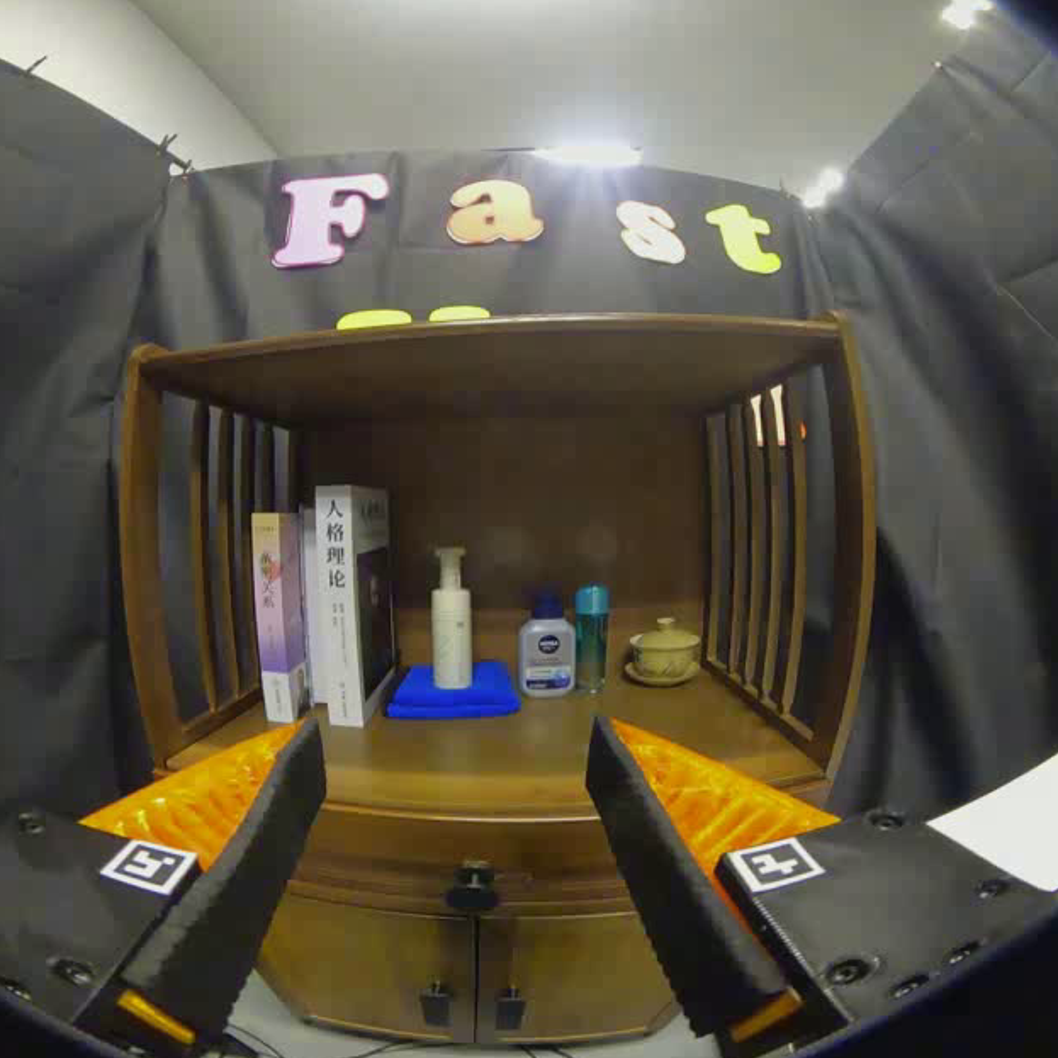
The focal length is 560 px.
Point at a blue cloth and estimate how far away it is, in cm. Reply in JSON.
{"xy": [420, 700], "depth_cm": 52.8}
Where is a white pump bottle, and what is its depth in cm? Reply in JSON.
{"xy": [449, 602], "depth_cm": 59.4}
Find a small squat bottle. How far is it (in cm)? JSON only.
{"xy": [547, 635], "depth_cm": 57.6}
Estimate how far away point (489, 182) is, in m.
1.276
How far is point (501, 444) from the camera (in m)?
0.698
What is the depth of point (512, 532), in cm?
69.2
